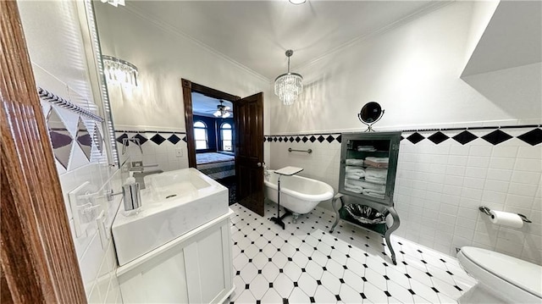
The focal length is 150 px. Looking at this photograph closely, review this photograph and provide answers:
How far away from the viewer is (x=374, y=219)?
1.63 metres

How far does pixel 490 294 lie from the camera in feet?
3.25

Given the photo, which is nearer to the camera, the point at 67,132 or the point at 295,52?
the point at 67,132

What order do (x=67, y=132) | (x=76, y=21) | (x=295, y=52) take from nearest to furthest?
(x=67, y=132), (x=76, y=21), (x=295, y=52)

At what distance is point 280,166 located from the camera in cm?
274

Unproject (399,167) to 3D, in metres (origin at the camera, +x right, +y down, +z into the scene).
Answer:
(1.43, 0.17, 1.66)

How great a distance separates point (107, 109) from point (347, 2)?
207 cm

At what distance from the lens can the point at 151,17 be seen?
1.51 m

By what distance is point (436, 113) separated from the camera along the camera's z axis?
56.2 inches

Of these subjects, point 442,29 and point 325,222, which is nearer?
point 442,29

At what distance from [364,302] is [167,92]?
2.64 meters

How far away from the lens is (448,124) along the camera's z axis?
4.51ft

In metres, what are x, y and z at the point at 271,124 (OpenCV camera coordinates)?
(0.01, -0.51, 2.81)

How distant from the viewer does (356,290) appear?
121 centimetres

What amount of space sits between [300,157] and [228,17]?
196 cm

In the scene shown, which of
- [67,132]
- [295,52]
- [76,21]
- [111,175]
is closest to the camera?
[67,132]

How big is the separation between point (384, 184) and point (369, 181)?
0.14m

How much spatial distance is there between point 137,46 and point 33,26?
1.58 metres

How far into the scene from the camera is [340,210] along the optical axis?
184 centimetres

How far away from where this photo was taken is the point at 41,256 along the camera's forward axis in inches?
8.5

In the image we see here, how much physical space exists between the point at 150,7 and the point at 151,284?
220cm

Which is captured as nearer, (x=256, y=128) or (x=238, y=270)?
(x=238, y=270)

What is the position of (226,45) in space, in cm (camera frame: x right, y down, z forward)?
(-56, -134, 187)
